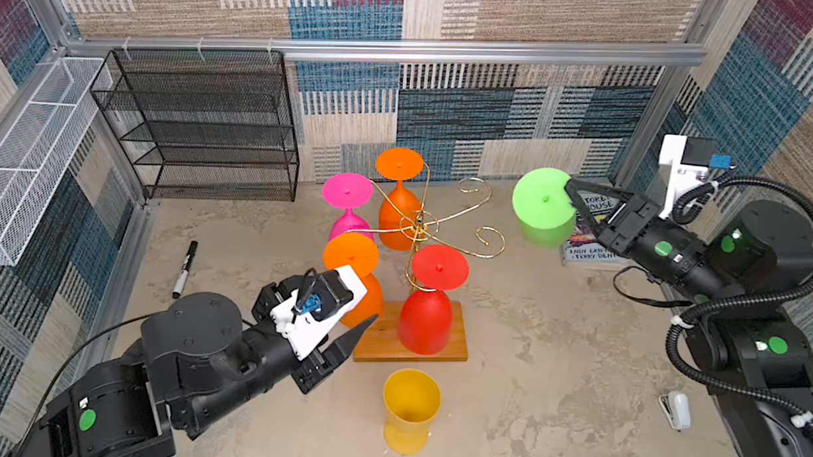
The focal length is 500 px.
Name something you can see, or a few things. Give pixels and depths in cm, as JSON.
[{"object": "yellow plastic wine glass", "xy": [412, 398], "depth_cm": 79.3}, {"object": "pink plastic wine glass", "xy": [348, 192], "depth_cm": 75.4}, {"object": "white mesh basket", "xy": [12, 190], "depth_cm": 75.2}, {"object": "black wire shelf", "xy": [190, 124], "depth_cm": 112.9}]
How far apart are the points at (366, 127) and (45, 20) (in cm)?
64.6
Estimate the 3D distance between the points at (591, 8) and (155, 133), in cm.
92.5
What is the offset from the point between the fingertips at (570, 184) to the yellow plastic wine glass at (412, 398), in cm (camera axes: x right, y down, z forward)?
-16.8, 31.9, 19.6
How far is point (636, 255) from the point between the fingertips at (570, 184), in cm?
11.2
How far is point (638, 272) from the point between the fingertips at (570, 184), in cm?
12.4
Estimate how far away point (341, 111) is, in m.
1.11
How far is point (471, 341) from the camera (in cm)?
96.7
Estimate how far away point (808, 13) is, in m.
0.74
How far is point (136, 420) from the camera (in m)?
0.39
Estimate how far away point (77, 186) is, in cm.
101.4
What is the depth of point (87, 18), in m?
0.93
